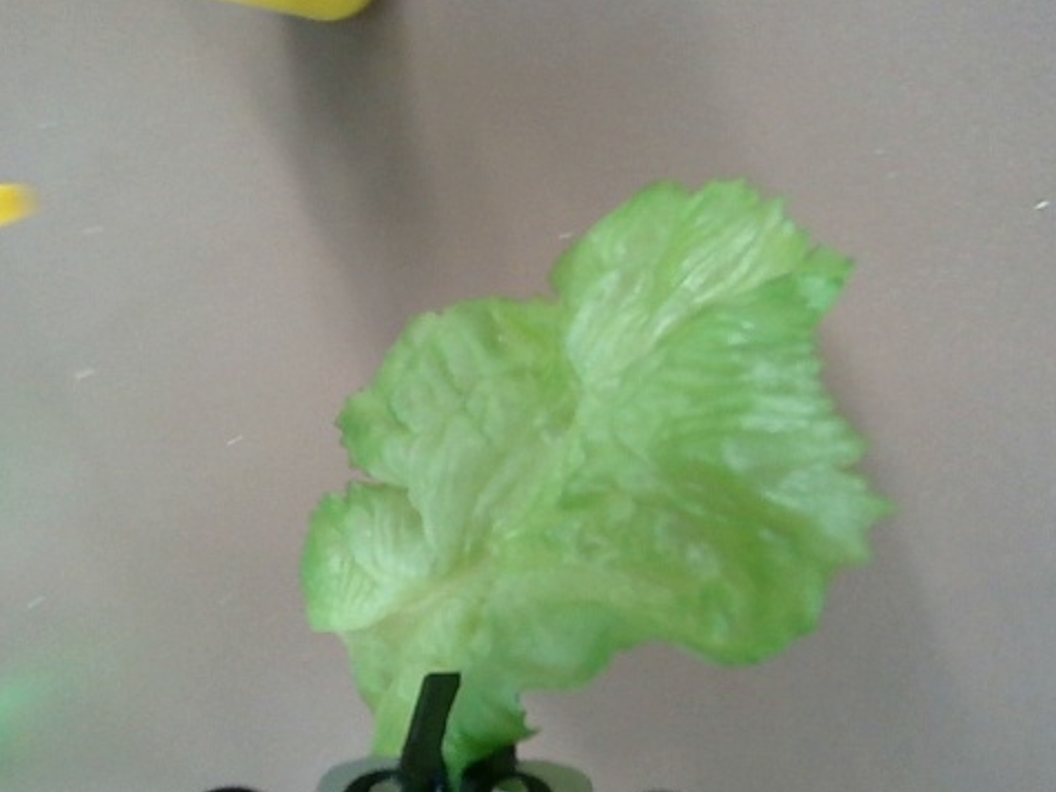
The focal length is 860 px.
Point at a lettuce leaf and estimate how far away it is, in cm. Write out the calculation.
Location: (604, 478)
Opposite edges: (309, 619), (822, 366)
Size in pixels = sqrt((822 - 309)^2 + (619 - 366)^2) = 572 px
Real size ≈ 10.5 cm
Distance = focal length * real size / size in pixels = 860 * 10.5 / 572 = 15.8 cm
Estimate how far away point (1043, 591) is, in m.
0.240
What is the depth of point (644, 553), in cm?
14.0
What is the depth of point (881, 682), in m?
0.267
